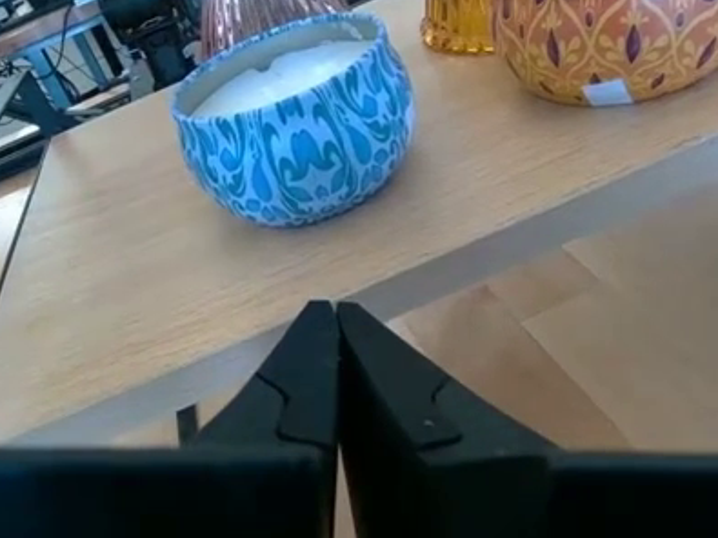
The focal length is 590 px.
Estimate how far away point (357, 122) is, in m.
0.13
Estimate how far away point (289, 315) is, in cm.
12.5
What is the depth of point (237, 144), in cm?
13.2
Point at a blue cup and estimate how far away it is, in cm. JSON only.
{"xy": [291, 159], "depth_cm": 13.1}
